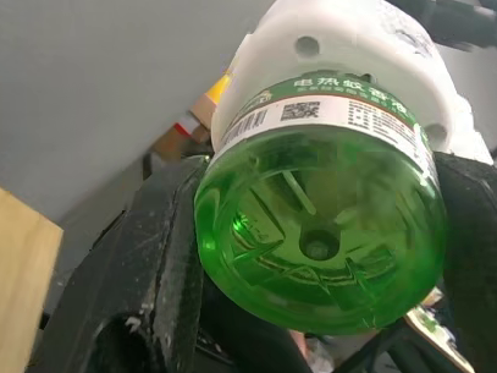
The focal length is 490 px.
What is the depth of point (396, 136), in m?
0.08
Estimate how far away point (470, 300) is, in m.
0.08
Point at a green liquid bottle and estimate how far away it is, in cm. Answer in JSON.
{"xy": [320, 220], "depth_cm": 8.2}
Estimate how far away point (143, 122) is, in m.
0.81
